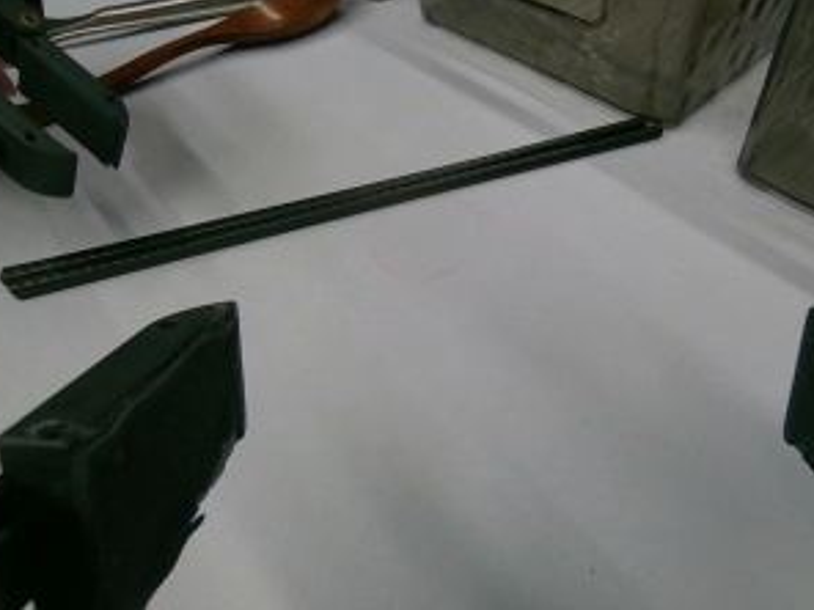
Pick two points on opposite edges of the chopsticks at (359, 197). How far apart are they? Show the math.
Actual size ≈ 24.6 cm
Edges: (8, 285), (661, 122)
Size in pixels = √((661 - 8)² + (285 - 122)²) = 673 px
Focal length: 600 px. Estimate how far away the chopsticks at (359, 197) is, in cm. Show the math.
Distance = focal length · actual size / size in pixels = 600 · 24.6 / 673 = 21.9 cm
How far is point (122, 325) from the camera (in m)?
0.20
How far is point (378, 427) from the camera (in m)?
0.16
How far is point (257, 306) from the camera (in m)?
0.20
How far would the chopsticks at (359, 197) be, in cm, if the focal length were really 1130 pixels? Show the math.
Distance = focal length · actual size / size in pixels = 1130 · 24.6 / 673 = 41.3 cm
